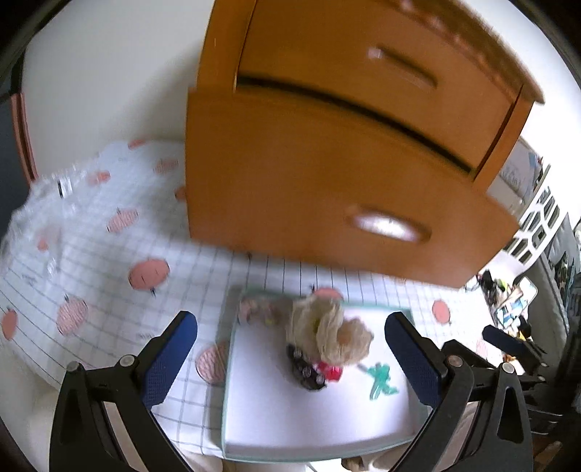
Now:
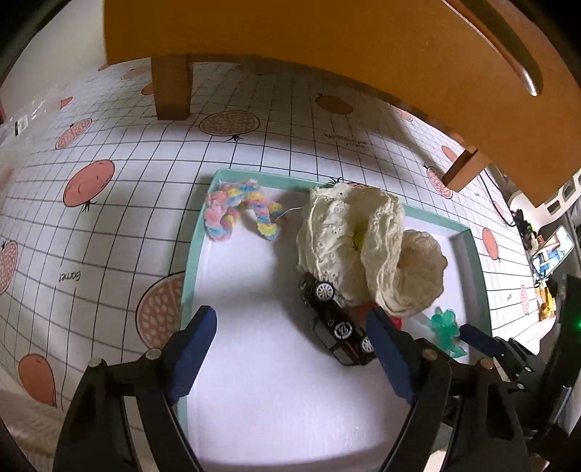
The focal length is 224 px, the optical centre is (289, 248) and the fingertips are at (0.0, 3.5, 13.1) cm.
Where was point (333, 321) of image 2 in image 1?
[301, 368]
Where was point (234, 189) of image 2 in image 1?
[254, 302]
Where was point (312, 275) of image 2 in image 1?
[292, 345]
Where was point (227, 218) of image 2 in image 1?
[249, 315]
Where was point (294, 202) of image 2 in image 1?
[285, 307]
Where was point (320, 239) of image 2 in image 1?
[296, 328]
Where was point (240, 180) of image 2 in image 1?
[256, 295]
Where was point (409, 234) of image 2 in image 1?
[348, 322]
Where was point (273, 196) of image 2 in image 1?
[274, 303]
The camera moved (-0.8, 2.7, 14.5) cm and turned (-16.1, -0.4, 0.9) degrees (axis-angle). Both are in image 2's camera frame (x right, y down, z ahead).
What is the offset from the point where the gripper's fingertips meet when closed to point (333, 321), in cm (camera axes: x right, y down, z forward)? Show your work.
In image 1: (301, 368)
Lens distortion: large, but it mostly cancels out here
Without the rotation = (301, 368) rotated by (16.1, 0.4, -0.9) degrees = (303, 296)
Shift in x = 303 - 333 = -30 px
Pixels from centre = 303 - 289 = 14 px
Depth = (focal length * move right - pixels from centre * move ahead) / shift = (224 * (-0.8) - 14 * 14.5) / (-30) = (-179.2 - 203) / (-30) = -382.2 / (-30) = 12.7 cm
Right of the camera ≈ 2.6 cm
Down from the camera ≈ 4.4 cm
From the fingertips = (right, down, depth) - fingertips = (2.6, 4.4, 12.7) - (0.0, 3.5, 13.1) = (2.6, 0.9, -0.4) cm
Between the fingers? maybe
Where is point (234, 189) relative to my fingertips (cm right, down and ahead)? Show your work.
In image 1: (254, 302)
Lens distortion: too large to triangulate
Estimated depth ≈ 13.6 cm
Right of the camera ≈ -3.5 cm
Down from the camera ≈ -3.7 cm
From the fingertips = (right, down, depth) - fingertips = (-3.5, -3.7, 13.6) - (0.0, 3.5, 13.1) = (-3.5, -7.2, 0.5) cm
Between the fingers? no
